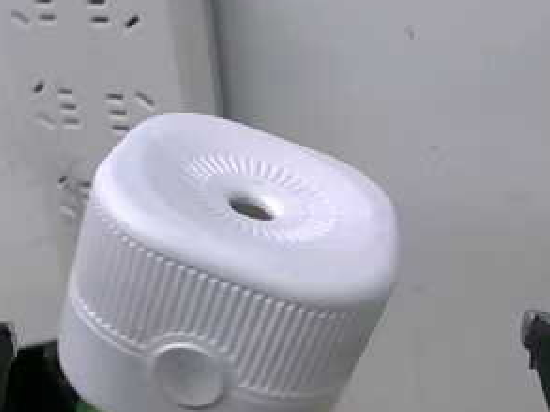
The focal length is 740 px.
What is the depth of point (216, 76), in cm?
26.0
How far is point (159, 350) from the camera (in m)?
0.11
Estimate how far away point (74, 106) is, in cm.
28.6
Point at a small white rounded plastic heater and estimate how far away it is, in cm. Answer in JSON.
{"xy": [235, 274], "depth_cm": 10.4}
